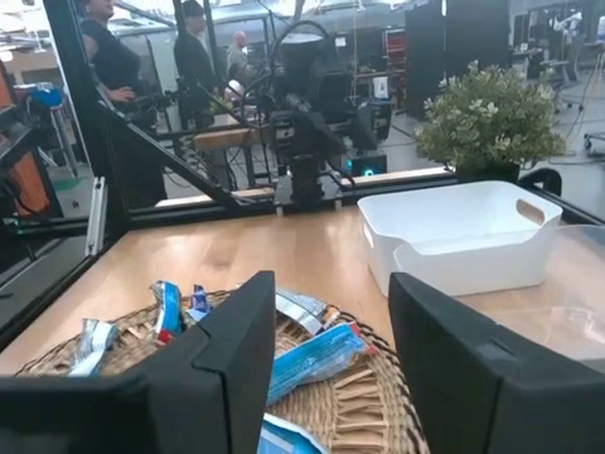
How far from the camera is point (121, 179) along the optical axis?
2.475 feet

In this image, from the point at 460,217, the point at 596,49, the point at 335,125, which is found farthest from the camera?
the point at 596,49

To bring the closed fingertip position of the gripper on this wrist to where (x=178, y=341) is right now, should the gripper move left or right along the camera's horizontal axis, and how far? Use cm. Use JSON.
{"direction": "left", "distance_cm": 3.0}

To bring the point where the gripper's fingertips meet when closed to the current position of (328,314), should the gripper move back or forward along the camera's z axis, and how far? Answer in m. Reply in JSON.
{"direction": "forward", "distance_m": 0.293}

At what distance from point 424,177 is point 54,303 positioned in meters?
0.652

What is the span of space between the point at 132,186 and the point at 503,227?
640 mm

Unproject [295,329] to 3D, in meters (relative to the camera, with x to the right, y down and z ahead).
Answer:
(-0.007, 0.102, 0.406)

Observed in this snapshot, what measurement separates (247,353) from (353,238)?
1.818 ft

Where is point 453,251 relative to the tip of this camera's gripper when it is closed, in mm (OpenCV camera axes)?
(140, 6, 296)

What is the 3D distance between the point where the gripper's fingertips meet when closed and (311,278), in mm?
407

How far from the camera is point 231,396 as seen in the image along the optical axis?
0.057m

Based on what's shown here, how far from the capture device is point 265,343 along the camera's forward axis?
80 mm

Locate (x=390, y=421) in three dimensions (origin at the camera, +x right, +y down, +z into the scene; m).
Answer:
(0.062, 0.138, 0.289)

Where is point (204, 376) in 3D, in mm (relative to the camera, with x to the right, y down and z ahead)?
(-13, 20, 55)

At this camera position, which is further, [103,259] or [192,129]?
[192,129]

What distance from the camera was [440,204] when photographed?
52.7cm

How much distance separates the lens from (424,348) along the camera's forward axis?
3.29 inches

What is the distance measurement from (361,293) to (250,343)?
407 millimetres

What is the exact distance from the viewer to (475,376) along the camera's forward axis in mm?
65

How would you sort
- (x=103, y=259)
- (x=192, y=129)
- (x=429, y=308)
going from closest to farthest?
1. (x=429, y=308)
2. (x=103, y=259)
3. (x=192, y=129)

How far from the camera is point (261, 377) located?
7.7cm

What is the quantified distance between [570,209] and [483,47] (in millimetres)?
4303

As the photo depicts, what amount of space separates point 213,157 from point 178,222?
1352 millimetres

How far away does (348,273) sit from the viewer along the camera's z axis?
1.683 ft

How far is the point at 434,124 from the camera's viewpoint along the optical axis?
0.579m

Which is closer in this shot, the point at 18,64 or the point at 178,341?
the point at 178,341
